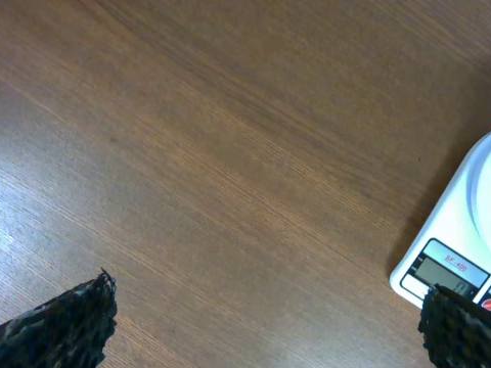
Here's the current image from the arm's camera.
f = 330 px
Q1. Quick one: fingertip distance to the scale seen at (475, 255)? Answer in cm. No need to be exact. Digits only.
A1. 29

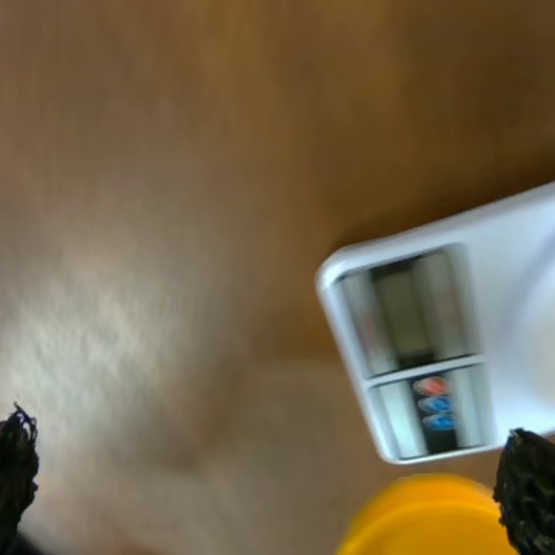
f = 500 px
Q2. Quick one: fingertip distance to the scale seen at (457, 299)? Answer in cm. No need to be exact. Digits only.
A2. 17

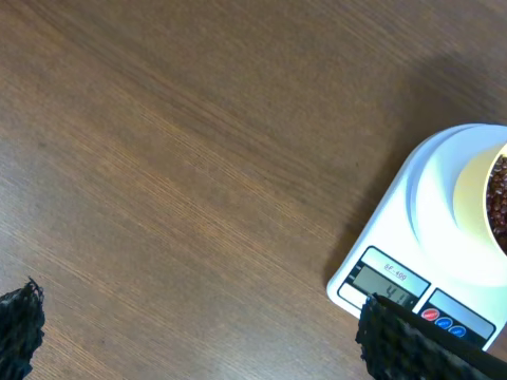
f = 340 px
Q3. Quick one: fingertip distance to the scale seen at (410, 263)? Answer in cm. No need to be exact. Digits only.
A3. 28

